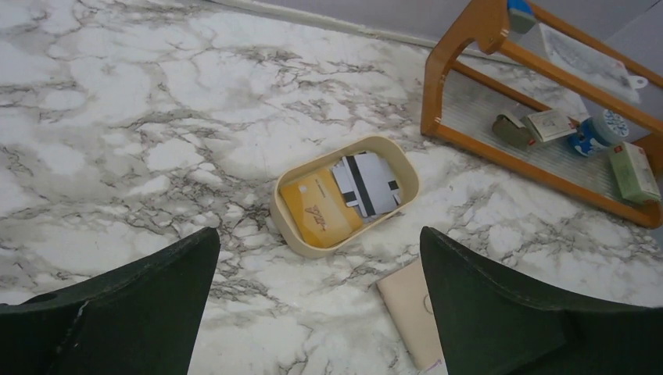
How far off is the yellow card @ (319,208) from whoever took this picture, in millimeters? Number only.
403

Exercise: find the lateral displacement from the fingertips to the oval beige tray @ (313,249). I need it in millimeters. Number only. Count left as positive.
14

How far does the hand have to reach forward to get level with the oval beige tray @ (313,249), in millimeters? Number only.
95

